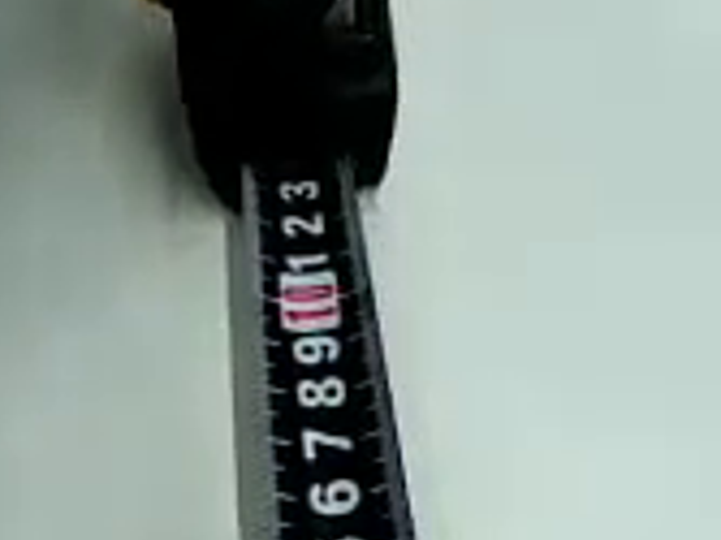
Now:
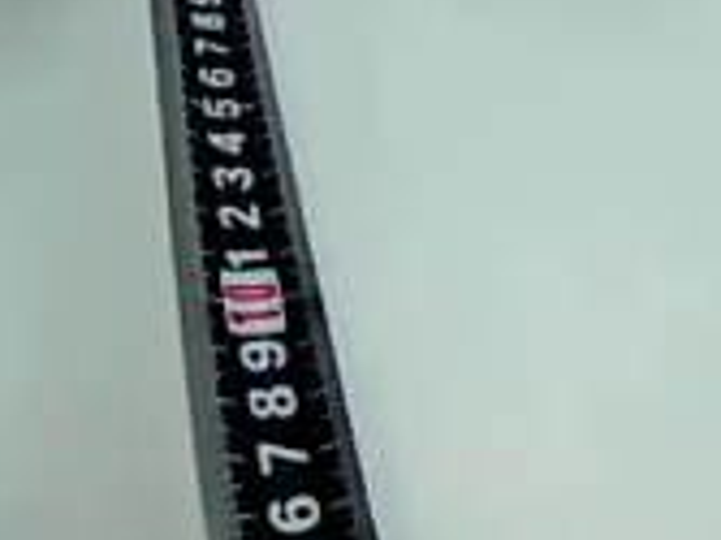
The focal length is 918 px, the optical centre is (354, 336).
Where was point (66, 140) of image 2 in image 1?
out of view
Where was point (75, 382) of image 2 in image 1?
out of view
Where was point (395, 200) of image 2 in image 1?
out of view
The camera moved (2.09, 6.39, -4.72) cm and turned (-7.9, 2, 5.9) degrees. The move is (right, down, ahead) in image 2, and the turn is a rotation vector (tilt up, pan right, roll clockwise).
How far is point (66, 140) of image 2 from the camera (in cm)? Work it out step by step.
Match in image 1: out of view, so can't triangulate
Depth: about 19.8 cm
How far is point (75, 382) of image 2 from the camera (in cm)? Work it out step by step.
Match in image 1: out of view, so can't triangulate
Depth: about 16.7 cm
